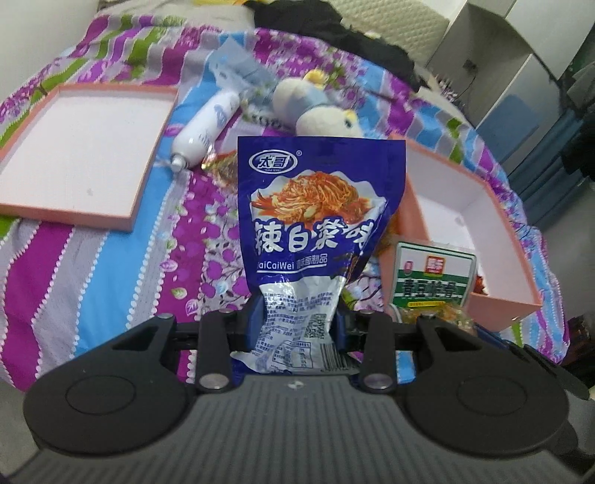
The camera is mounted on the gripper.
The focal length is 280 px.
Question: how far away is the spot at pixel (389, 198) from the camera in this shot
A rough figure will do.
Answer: approximately 16 centimeters

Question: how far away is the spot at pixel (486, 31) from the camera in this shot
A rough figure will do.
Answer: approximately 132 centimeters

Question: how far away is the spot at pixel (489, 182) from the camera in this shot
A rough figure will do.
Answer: approximately 79 centimeters

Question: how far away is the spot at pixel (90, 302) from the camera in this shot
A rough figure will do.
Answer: approximately 24 centimeters

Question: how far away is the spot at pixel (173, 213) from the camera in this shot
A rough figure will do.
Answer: approximately 36 centimeters

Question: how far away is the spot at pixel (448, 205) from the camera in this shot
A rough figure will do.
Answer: approximately 63 centimeters

